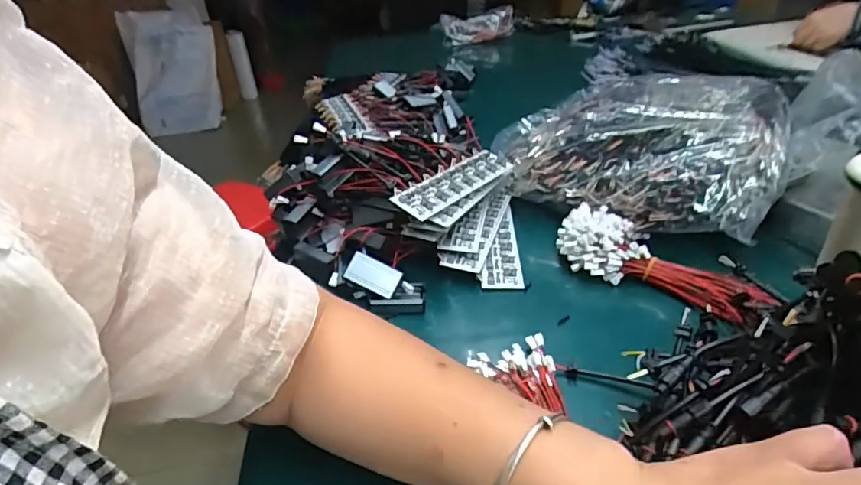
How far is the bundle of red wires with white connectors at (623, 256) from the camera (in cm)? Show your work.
Opposite edges: (561, 223), (753, 323)
Actual size ≈ 20.7 cm
Size in the image = √((753 − 561)² + (323 − 223)²) = 216 px
Focal length ≈ 510 px
Distance from the camera = focal length × actual size / size in the image = 510 × 20.7 / 216 = 48.9 cm
